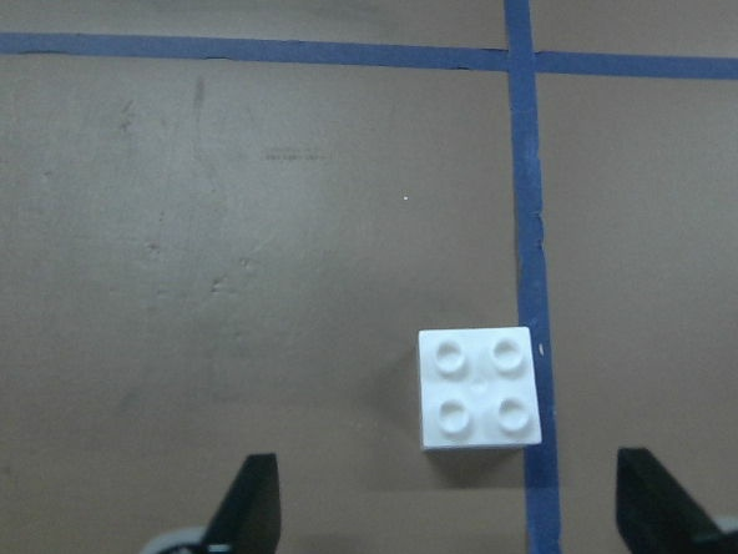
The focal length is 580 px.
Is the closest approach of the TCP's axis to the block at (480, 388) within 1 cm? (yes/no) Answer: No
